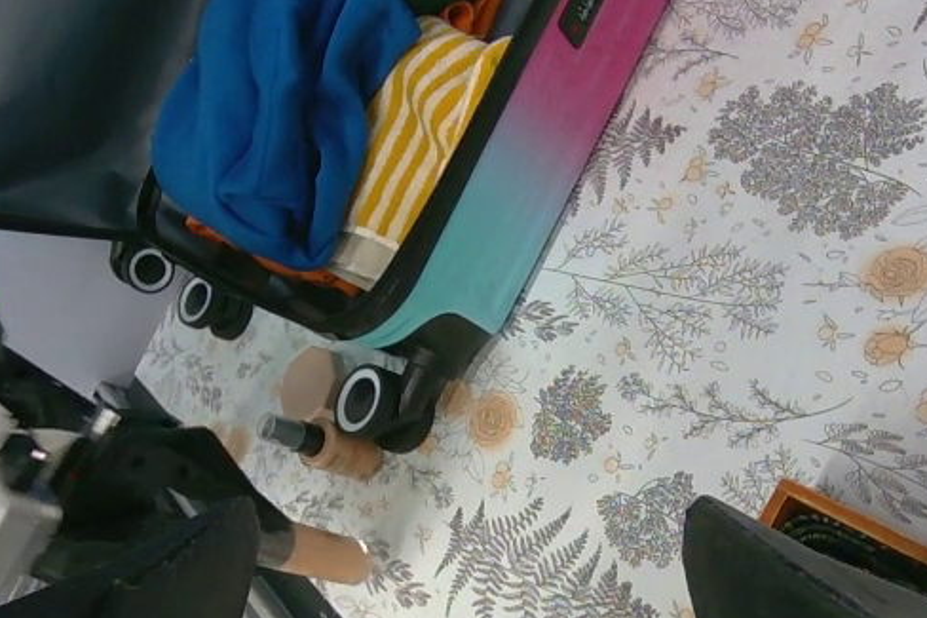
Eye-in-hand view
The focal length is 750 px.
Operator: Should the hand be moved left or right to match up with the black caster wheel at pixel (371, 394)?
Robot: It's left for the black caster wheel at pixel (371, 394).
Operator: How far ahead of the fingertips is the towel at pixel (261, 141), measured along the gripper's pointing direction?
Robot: Still 357mm.
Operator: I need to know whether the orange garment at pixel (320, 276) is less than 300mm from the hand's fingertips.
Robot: No.
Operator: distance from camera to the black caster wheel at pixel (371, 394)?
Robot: 528mm, roughly.
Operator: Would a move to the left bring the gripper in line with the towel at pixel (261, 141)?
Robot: Yes.
